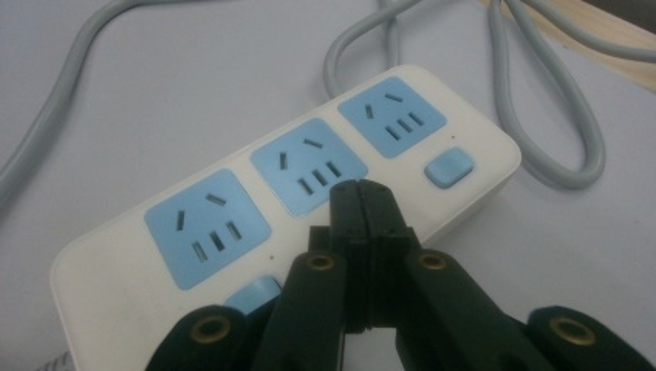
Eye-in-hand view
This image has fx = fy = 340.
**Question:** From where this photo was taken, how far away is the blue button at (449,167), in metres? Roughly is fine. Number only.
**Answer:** 0.13

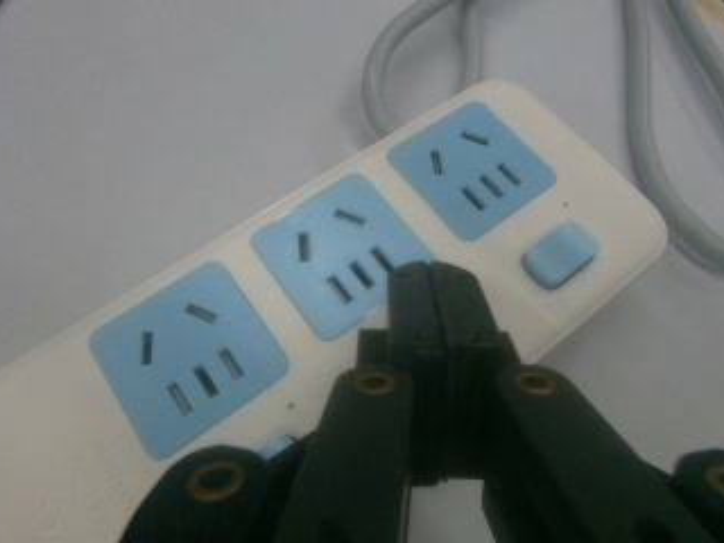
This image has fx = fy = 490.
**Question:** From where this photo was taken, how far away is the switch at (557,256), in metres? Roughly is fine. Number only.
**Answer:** 0.12

